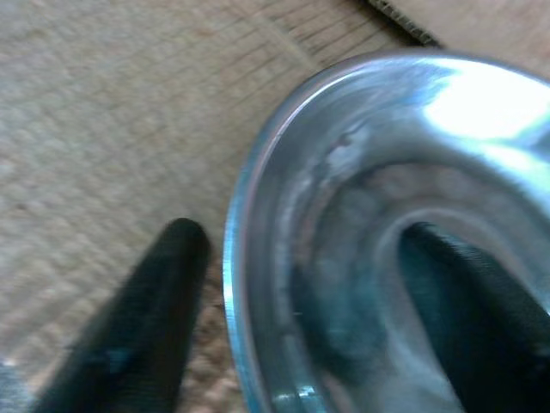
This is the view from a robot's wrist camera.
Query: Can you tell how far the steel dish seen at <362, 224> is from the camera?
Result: 122 mm.
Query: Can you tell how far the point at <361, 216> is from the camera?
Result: 123 mm.
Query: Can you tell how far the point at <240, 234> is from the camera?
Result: 85 mm.
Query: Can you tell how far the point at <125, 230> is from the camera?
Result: 101 mm.
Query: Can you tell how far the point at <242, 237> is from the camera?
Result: 85 mm.
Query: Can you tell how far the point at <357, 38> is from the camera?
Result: 161 mm.
